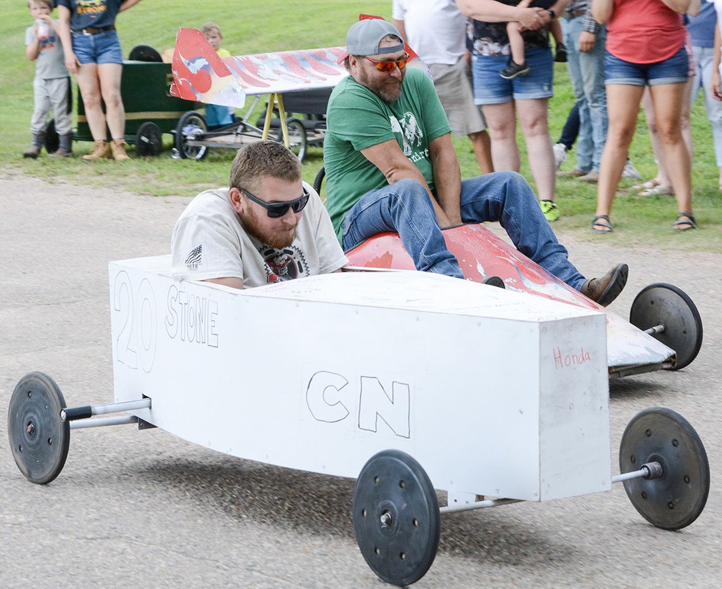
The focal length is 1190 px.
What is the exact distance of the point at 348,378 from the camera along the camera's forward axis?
3.04 metres

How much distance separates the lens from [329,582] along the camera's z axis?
2930 millimetres

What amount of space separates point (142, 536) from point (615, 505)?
1.36 m

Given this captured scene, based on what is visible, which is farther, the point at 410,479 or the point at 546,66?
the point at 546,66

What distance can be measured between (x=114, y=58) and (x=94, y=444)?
7.69 metres

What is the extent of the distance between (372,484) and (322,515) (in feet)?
1.98

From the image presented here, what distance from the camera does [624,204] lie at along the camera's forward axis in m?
8.59

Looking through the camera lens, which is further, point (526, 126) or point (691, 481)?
point (526, 126)

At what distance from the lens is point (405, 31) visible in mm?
8492

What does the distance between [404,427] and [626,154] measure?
15.5 ft

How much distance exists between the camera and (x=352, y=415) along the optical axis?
9.98 ft

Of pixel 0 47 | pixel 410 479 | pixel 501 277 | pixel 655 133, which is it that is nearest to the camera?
pixel 410 479

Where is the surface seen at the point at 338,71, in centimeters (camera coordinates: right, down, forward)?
(-19, -192, 1026)

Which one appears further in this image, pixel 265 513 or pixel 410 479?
pixel 265 513

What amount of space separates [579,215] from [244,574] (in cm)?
569

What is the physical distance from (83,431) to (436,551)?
195 cm

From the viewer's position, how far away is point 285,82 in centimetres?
988

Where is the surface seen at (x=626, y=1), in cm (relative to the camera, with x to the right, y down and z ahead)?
(157, -173, 705)

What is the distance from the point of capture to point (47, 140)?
12047 millimetres

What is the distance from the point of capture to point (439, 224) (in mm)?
5059

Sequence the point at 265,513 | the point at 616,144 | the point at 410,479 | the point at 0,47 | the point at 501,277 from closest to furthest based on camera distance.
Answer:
1. the point at 410,479
2. the point at 265,513
3. the point at 501,277
4. the point at 616,144
5. the point at 0,47

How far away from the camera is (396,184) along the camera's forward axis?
5.00 m

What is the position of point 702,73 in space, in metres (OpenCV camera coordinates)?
(2.42, -1.57, 8.45)
